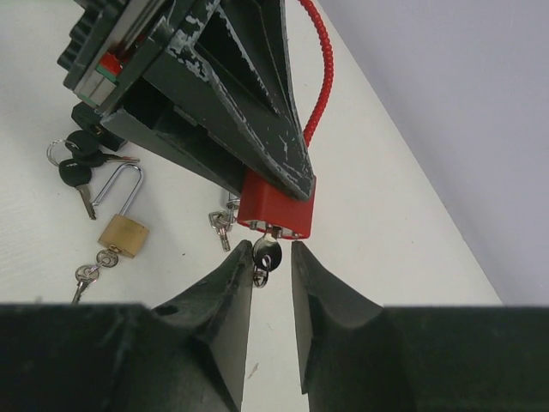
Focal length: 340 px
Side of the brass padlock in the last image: left.
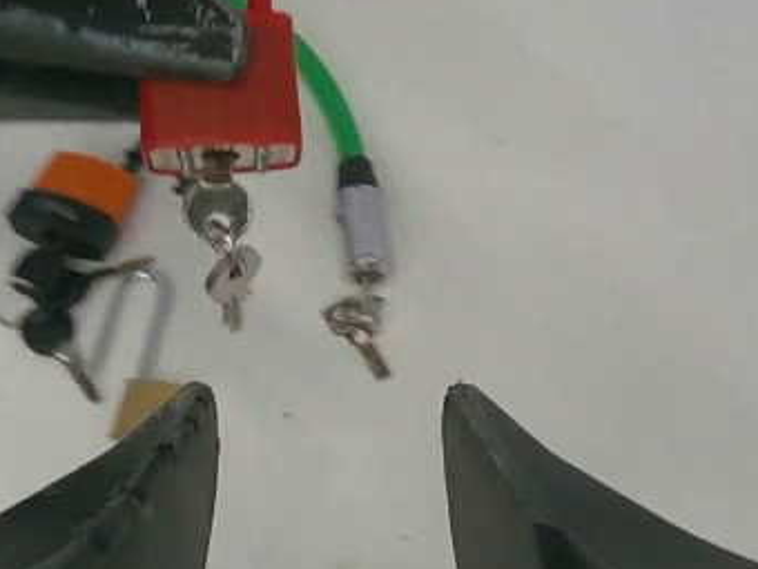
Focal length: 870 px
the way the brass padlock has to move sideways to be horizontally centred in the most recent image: right.
